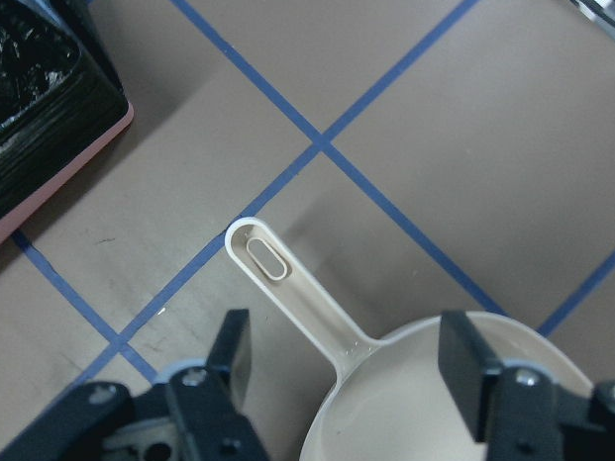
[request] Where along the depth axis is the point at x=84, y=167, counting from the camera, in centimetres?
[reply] Measured from the camera, the point at x=84, y=167 is 41.9 centimeters away.
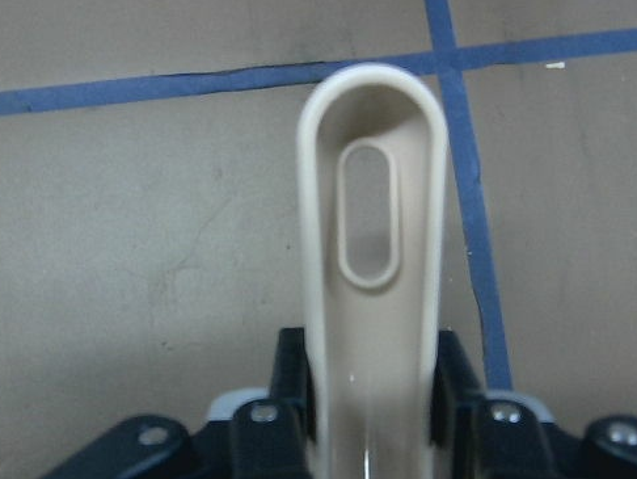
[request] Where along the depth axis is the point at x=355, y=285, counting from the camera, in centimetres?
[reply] Measured from the camera, the point at x=355, y=285 is 15.9 centimeters away.
